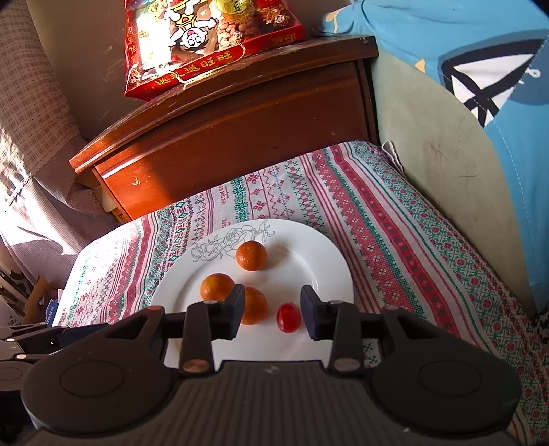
Q1. Estimate the distance between the camera and the white plate.
A1. Approximately 244 mm.

Q2. Estimate the distance between the camera and the red cherry tomato.
A2. Approximately 192 mm.

Q3. Estimate the distance between the camera and the orange at (250,253).
A3. Approximately 242 mm.

Q4. Does the orange at (250,253) surpass 72 mm in width?
A4. Nope.

